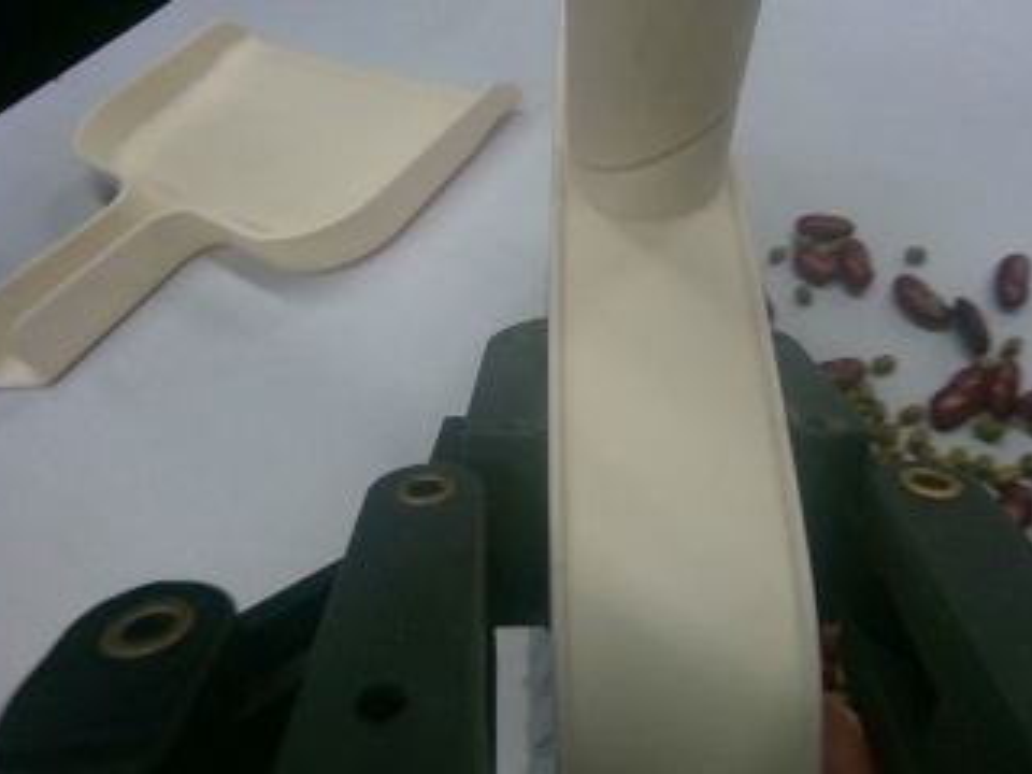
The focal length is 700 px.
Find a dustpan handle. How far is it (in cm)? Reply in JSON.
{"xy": [20, 337], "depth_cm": 21.4}
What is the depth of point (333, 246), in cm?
21.9
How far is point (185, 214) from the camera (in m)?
0.233
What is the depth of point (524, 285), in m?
0.207
